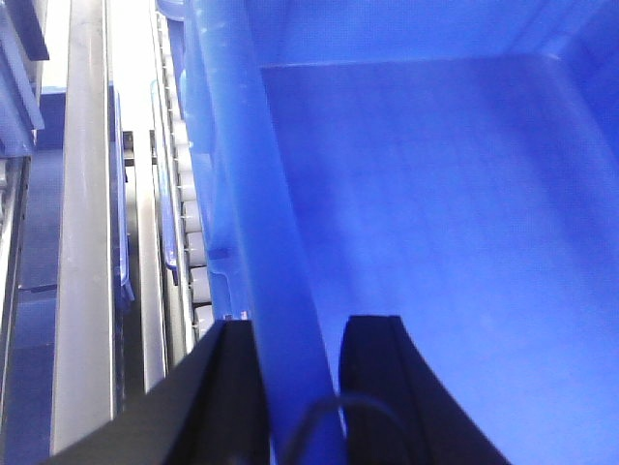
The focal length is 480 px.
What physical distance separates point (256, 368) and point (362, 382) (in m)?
0.022

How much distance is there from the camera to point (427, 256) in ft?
0.981

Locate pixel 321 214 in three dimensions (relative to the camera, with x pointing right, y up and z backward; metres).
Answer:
(0.015, -0.002, -0.311)

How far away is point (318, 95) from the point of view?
32.8cm

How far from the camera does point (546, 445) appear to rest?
268 mm

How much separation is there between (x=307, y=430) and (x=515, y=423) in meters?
0.233

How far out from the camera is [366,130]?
321 millimetres

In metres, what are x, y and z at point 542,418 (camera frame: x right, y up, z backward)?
(0.138, -0.117, -0.274)

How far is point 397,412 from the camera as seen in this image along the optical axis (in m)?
0.077

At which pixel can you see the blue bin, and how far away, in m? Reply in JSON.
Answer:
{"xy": [435, 194], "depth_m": 0.320}

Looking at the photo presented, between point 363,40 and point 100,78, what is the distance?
273mm

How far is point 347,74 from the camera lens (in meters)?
0.347

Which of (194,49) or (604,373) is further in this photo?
(604,373)

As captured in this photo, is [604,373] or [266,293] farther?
[604,373]

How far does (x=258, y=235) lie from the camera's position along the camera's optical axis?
11.4 centimetres

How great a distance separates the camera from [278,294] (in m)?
0.108

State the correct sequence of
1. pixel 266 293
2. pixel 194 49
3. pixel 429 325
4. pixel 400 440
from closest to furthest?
pixel 400 440 → pixel 266 293 → pixel 194 49 → pixel 429 325

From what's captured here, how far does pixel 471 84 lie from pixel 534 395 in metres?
0.217
